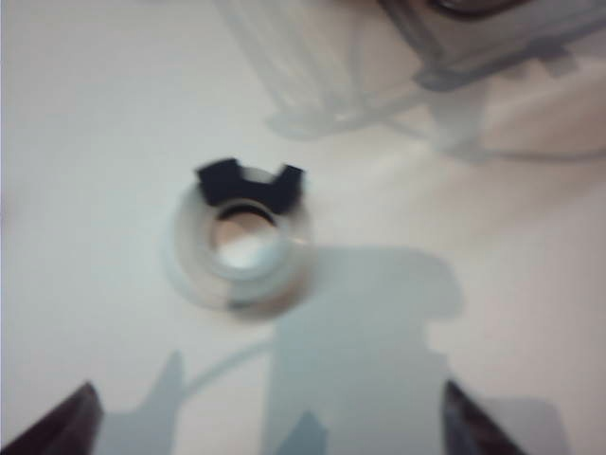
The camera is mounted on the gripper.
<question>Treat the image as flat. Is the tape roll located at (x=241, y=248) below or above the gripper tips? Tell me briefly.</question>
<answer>In the image, the tape roll located at (x=241, y=248) is above the gripper tips.</answer>
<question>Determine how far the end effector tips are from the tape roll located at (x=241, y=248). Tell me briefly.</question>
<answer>That's about 0.079m.</answer>
